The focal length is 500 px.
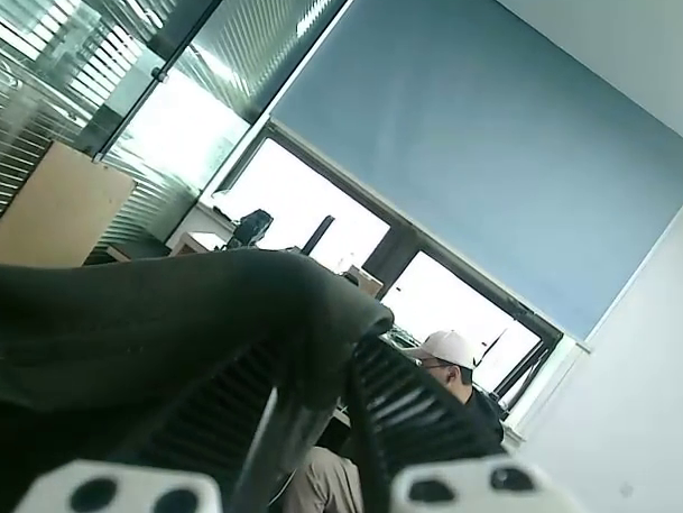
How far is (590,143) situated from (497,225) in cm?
61.8

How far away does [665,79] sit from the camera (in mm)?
2314

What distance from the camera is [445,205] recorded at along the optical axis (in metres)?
2.537

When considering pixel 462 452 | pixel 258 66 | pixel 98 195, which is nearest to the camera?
pixel 462 452

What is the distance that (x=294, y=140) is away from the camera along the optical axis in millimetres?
2670

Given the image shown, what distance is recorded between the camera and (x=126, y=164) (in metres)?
1.897

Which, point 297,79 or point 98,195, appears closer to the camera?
point 98,195

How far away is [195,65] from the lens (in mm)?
1881

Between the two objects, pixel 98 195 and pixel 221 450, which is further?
pixel 98 195

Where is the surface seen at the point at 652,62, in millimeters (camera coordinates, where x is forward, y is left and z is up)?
(2285, -1423, 889)

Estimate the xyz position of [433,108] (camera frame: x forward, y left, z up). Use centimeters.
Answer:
(258.5, -47.3, 76.1)

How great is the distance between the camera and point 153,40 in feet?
5.427

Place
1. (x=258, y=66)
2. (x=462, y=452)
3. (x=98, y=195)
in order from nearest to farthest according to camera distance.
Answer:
(x=462, y=452), (x=98, y=195), (x=258, y=66)

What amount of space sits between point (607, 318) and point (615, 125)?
3.146ft

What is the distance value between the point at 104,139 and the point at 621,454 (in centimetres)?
254.4

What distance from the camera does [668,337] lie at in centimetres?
239.7

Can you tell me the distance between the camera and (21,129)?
4.669 feet

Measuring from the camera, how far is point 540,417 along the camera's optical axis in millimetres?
2415

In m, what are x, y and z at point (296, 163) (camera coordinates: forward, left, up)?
(2.704, 0.240, 0.498)

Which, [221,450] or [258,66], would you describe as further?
[258,66]

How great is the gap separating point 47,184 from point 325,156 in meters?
1.392

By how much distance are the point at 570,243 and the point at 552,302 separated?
12.05 inches

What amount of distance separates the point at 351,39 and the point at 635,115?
4.867ft
